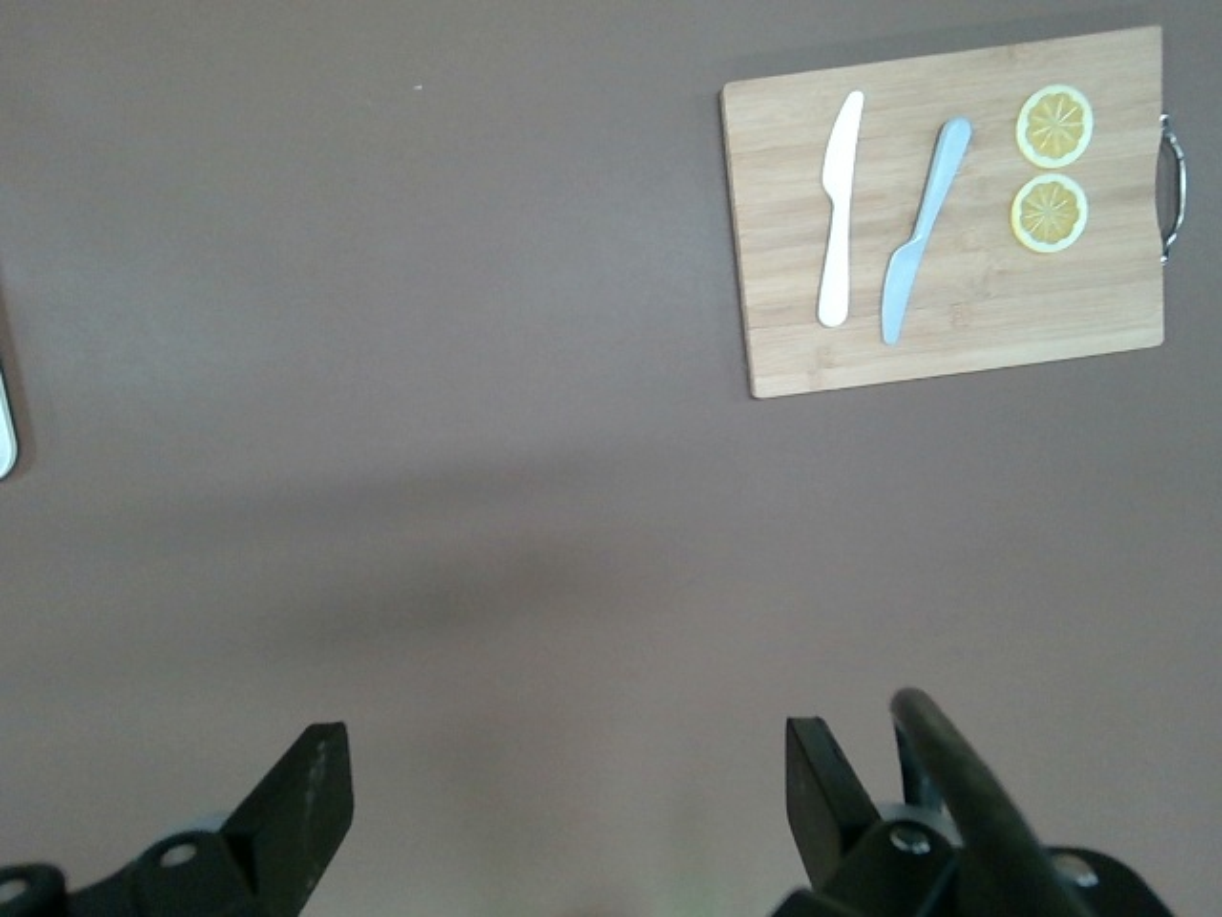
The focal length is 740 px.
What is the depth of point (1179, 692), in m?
0.635
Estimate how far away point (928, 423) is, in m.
0.598
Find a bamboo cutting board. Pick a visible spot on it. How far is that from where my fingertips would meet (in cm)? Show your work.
Where the fingertips would meet: pixel (567, 730), depth ≈ 16.4 cm
Bamboo cutting board: pixel (946, 213), depth ≈ 56.3 cm
Ahead = object depth - fingertip depth = 56.3 - 16.4 = 39.9 cm
Right of the fingertips ≈ 26.4 cm
Down from the fingertips ≈ -25.1 cm
Distance = sqrt(ahead^2 + right^2 + down^2) = sqrt(39.9^2 + 26.4^2 + (-25.1)^2) = 54.0 cm
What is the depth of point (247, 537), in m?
0.610
